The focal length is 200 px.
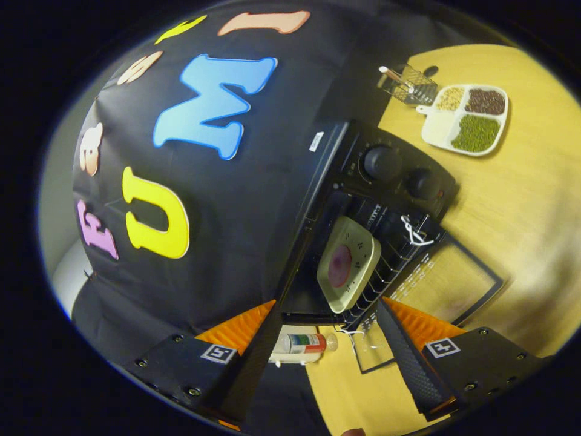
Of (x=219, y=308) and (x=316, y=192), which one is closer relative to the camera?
(x=316, y=192)

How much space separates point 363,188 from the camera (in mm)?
176

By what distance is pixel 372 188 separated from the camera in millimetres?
177

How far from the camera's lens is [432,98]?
0.214 meters

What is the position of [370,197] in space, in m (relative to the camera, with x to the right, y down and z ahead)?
(0.081, -0.025, 0.183)

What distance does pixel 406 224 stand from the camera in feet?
0.668

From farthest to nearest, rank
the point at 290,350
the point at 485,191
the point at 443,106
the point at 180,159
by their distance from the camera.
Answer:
the point at 180,159 → the point at 290,350 → the point at 443,106 → the point at 485,191

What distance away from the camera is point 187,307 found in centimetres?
68.2

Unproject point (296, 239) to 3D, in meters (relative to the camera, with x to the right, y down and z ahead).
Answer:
(0.006, 0.025, 0.198)

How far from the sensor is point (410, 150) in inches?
6.21

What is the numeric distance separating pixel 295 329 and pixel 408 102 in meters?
0.615

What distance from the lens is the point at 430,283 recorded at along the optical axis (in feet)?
0.646

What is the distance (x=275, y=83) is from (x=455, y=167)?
0.410 m

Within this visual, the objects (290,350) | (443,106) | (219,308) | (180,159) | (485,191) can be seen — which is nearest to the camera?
(485,191)

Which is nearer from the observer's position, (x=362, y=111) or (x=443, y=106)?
(x=443, y=106)

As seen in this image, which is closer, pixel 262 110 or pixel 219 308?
pixel 262 110

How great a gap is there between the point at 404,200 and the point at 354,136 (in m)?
0.101

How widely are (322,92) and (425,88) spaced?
0.742 ft

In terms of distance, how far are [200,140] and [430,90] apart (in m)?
0.508

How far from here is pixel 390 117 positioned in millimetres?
386

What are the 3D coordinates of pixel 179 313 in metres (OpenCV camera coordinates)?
(-0.547, 0.489, 0.692)

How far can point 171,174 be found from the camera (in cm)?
44.0

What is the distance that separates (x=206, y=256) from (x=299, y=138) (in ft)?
1.571
